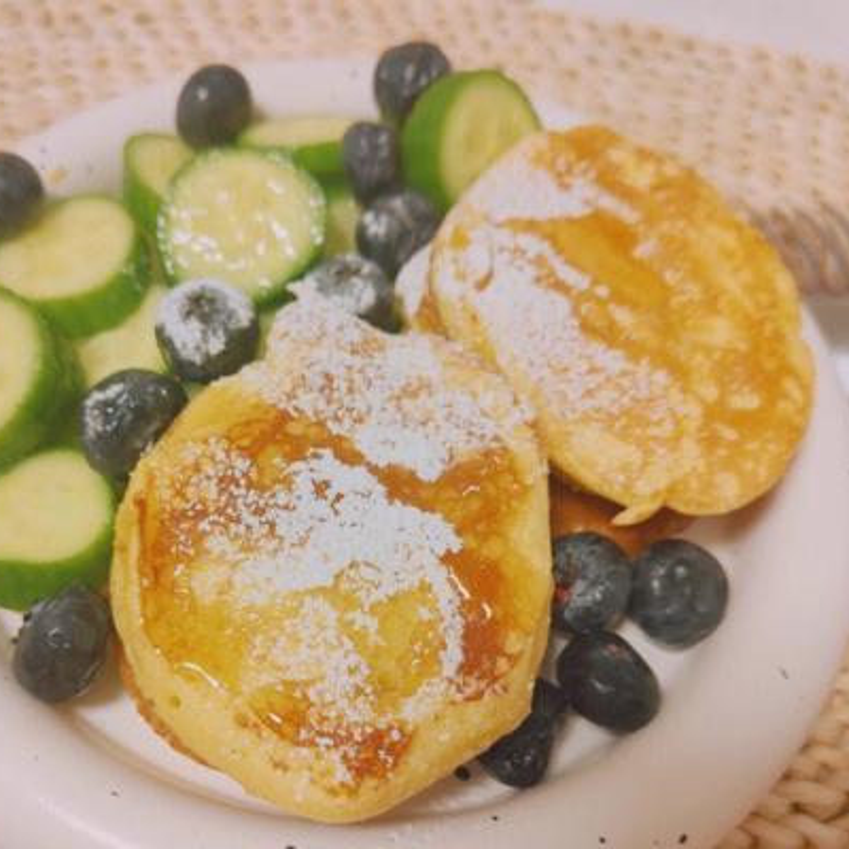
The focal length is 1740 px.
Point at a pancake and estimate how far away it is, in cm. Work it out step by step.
Position in the image: (336, 567)
Endpoints: (285, 809), (391, 338)
Apparent size = √((391 - 285)² + (809 - 338)²) = 483 px
Actual size ≈ 7.6 cm
Distance from the camera = focal length × actual size / apparent size = 1740 × 7.6 / 483 = 27.4 cm
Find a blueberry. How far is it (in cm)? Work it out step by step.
Position in the image: (62, 644)
Endpoints: (35, 695), (90, 591)
Apparent size = √((90 - 35)² + (695 - 591)²) = 118 px
Actual size ≈ 1.9 cm
Distance from the camera = focal length × actual size / apparent size = 1740 × 1.9 / 118 = 28.0 cm
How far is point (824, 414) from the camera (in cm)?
31.2
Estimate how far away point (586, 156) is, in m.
0.329
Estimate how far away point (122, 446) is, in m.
0.302
